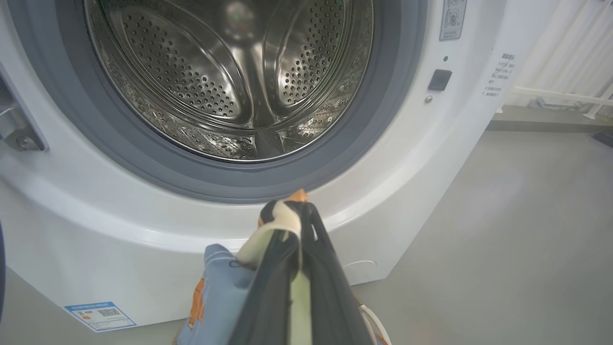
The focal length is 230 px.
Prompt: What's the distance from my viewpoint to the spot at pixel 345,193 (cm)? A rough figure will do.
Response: 33

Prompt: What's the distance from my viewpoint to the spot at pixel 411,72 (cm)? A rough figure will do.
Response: 24

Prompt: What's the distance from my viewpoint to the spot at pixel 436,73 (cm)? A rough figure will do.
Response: 25

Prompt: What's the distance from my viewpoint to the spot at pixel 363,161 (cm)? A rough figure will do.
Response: 31

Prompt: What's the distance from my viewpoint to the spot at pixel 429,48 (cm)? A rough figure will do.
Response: 23

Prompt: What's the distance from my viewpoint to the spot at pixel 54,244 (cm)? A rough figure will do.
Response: 24

